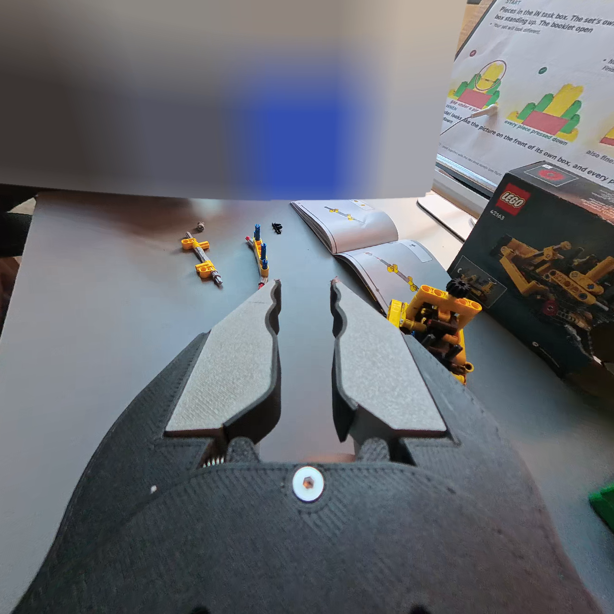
Find which of point <513, 166> and the dark set box near <548, 265> lies farther from the camera. Point <513, 166>
Point <306, 283> is how far from the camera, in cm? 26.1 cm
Please report the distance between the lens and point <202, 301>. (Unit: cm) 22.6 cm
What's the distance to point <229, 317> from the camera position, in cm? 10.3 cm
What depth would a depth sensor at the camera report for point <168, 251>, in cm? 26.2 cm
Point <241, 468> is how far from the camera, in cm? 5.2 cm
How far back from the lens is point <460, 219>, in cm? 39.9 cm
